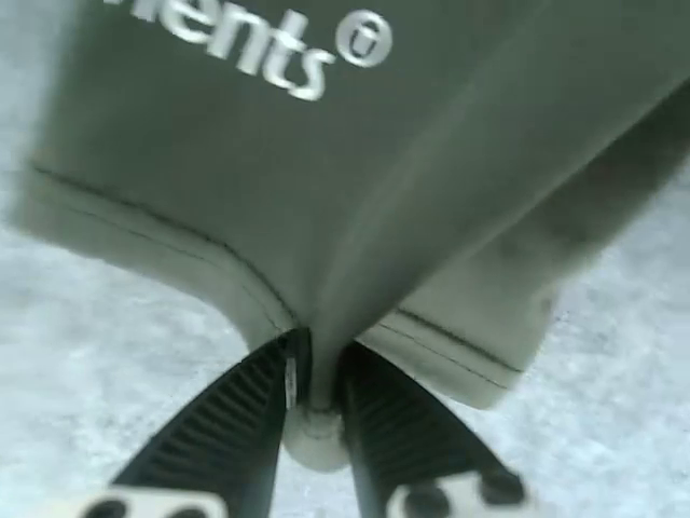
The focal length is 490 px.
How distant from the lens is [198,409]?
9.9 cm

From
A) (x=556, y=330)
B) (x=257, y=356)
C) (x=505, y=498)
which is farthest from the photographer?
(x=556, y=330)

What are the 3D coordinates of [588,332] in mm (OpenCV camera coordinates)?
(86, 26, 172)

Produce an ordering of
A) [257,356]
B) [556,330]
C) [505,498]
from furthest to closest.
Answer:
[556,330]
[257,356]
[505,498]

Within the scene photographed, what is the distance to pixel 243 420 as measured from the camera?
0.10m

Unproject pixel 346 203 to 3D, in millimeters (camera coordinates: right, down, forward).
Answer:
(1, -16, 135)

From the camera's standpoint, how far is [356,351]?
12.5 centimetres

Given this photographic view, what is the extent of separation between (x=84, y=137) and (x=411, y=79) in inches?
3.53

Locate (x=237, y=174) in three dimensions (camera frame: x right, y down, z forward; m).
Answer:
(-0.030, -0.024, 0.138)

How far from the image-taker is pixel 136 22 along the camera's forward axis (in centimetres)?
12.3

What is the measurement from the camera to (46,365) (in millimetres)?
175

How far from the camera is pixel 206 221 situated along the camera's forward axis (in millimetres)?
144

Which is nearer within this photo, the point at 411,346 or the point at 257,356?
the point at 257,356

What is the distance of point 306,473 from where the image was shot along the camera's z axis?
7.75 inches

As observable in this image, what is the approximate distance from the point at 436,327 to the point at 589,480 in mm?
112

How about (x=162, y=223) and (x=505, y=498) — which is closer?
(x=505, y=498)

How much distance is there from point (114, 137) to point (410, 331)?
101 millimetres

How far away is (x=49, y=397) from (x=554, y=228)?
0.18m

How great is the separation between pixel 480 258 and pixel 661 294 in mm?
74

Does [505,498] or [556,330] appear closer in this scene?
[505,498]

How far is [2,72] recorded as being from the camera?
137 mm

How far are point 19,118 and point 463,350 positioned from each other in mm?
150

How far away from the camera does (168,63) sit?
126 mm
